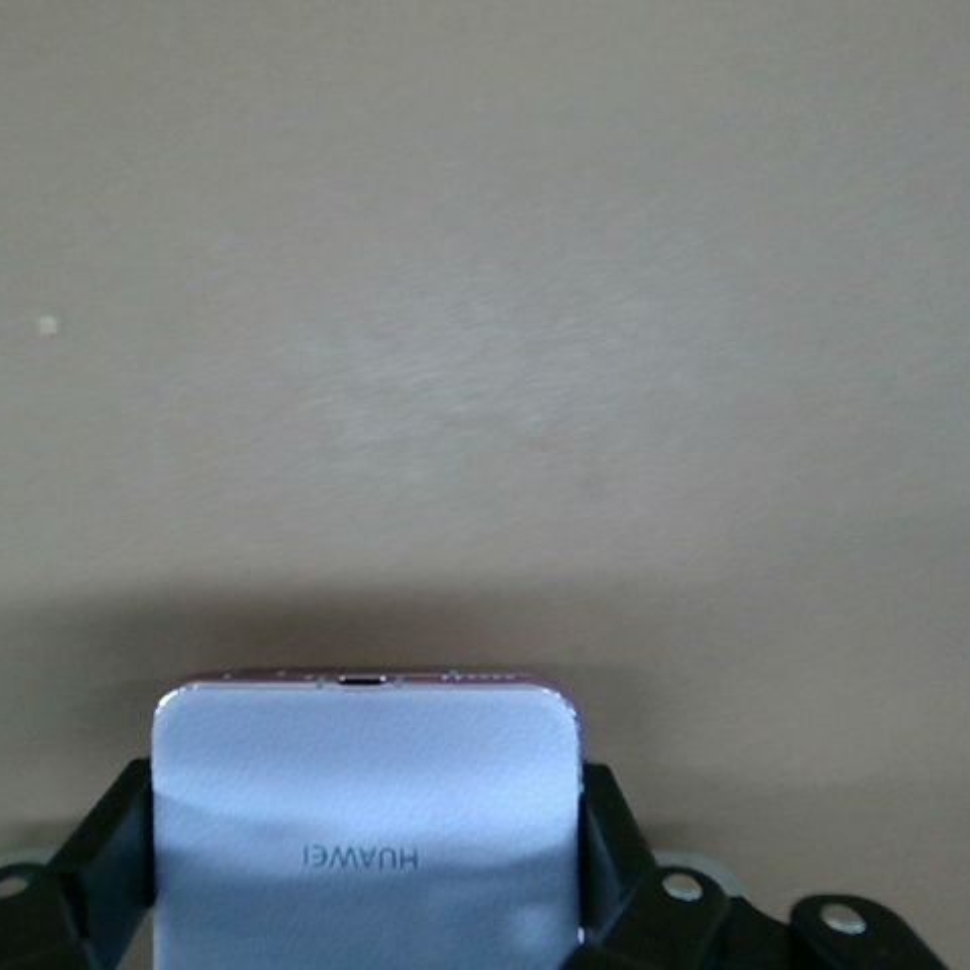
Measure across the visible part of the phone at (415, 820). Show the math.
Actual span ≈ 7.0 cm
Endpoints: (154, 820), (576, 820)
Apparent span = 576 - 154 = 422 px
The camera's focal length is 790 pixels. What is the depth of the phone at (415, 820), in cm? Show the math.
Distance from the camera = focal length · actual span / apparent span = 790 · 7.0 / 422 = 13.1 cm
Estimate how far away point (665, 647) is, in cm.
15.3
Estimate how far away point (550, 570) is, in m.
0.152
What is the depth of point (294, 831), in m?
0.128
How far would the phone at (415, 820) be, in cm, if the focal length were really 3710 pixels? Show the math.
Distance from the camera = focal length · actual span / apparent span = 3710 · 7.0 / 422 = 61.5 cm
